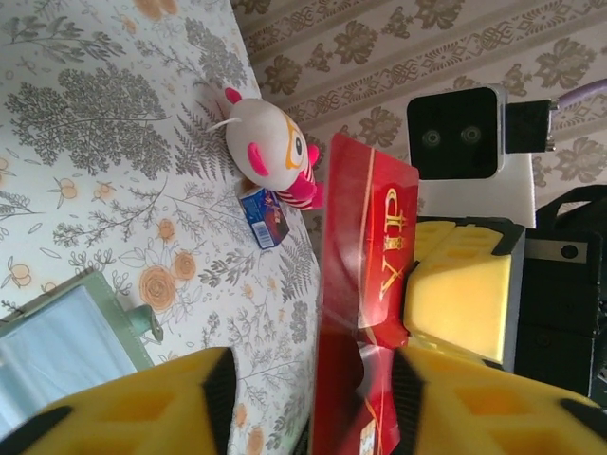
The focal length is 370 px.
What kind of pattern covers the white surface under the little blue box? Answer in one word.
Floral

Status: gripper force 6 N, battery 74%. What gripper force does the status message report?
6 N

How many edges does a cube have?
A cube has twelve edges.

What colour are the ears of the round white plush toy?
The plush toy's ears are pink.

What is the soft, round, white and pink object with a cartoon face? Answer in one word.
Toy

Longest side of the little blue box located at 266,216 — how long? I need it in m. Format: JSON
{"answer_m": 0.075}

